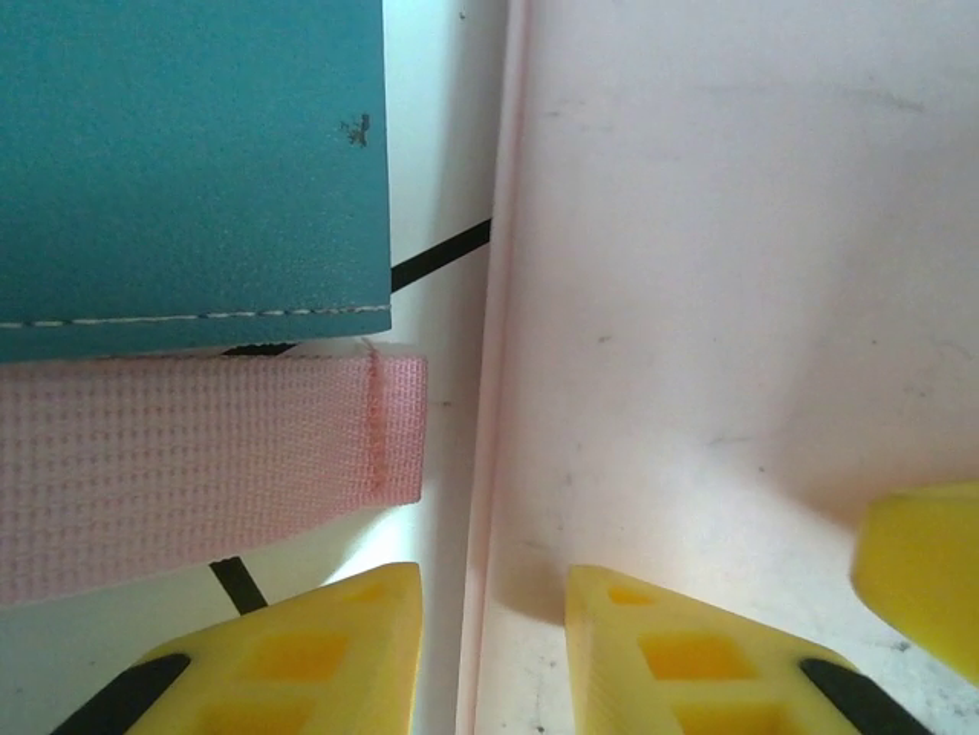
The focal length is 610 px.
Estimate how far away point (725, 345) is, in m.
0.12
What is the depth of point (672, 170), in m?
0.12
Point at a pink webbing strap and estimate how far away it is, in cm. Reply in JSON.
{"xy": [201, 461], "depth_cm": 7.6}
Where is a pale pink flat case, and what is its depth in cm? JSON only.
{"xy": [719, 307], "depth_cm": 11.7}
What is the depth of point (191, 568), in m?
0.08
